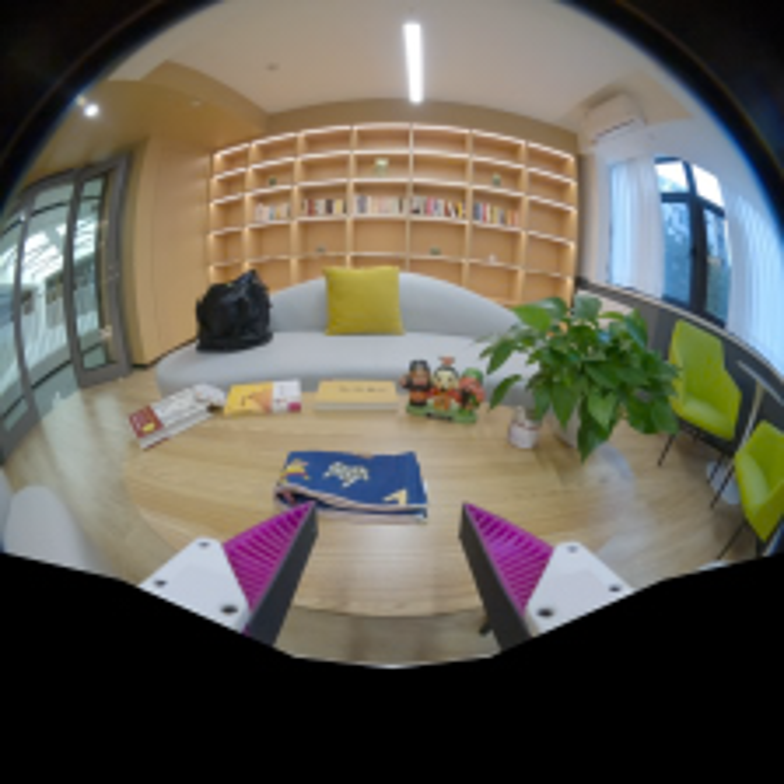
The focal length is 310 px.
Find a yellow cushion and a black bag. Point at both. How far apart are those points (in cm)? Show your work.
Yellow cushion: pixel (358, 299), depth: about 154.1 cm
Black bag: pixel (232, 316), depth: about 119.1 cm
Gap in the image plane: about 54.9 cm
Depth gap = 154.1 - 119.1 = 35.0 cm
Distance = sqrt(gap in the image plane^2 + depth gap^2) = sqrt(54.9^2 + 35.0^2) = 65.1 cm
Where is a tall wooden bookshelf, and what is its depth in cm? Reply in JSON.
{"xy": [495, 215], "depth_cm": 260.5}
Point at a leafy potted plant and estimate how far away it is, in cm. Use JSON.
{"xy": [593, 365], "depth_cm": 45.5}
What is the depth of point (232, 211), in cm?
259.0
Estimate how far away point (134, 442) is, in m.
0.52
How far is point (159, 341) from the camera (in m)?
2.16
